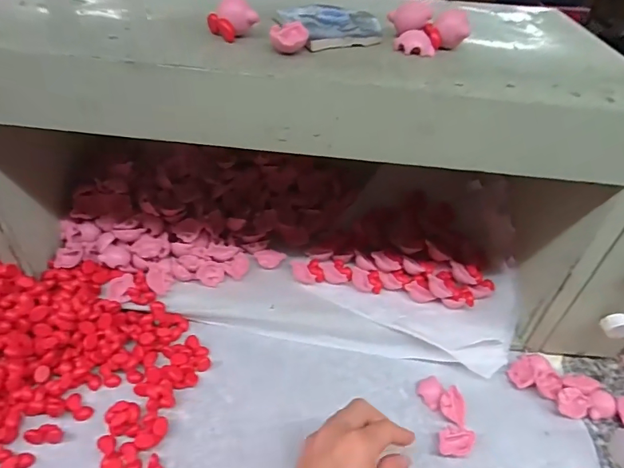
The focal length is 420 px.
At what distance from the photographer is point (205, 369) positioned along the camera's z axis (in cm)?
44.5

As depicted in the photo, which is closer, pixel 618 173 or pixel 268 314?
pixel 618 173

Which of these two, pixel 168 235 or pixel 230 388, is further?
pixel 168 235

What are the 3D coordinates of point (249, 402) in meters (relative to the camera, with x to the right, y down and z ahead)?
(-0.063, 0.170, 0.425)

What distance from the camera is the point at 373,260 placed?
51.8 cm

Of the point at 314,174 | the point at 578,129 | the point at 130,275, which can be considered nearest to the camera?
the point at 578,129

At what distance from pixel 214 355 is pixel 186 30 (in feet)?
1.053

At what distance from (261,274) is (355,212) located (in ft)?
0.580

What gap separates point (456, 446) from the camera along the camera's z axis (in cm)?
39.2

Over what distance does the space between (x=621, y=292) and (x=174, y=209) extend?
493 millimetres

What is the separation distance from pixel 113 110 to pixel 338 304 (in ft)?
1.000

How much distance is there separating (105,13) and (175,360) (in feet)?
1.096

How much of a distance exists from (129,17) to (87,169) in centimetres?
22.6

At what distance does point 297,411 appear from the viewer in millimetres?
423

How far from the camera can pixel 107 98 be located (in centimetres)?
31.8

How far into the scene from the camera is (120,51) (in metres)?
0.304

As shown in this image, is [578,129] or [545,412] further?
[545,412]

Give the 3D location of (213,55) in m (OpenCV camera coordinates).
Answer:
(-0.074, -0.135, 0.317)

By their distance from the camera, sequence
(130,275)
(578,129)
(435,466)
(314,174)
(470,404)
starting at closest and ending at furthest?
1. (578,129)
2. (435,466)
3. (470,404)
4. (130,275)
5. (314,174)

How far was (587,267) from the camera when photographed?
38.8 cm

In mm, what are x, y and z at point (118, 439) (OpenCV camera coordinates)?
(-178, 189, 387)

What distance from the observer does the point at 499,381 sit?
17.79 inches

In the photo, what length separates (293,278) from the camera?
509mm
